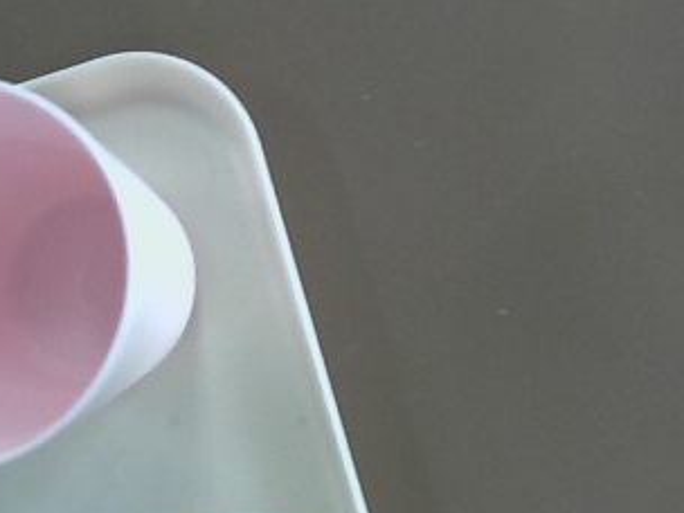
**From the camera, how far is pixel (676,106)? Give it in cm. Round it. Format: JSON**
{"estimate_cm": 27}

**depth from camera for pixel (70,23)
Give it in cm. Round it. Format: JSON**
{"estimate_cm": 29}

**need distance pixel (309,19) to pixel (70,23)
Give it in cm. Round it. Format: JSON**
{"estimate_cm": 7}

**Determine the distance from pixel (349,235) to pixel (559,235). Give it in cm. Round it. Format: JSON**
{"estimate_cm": 5}

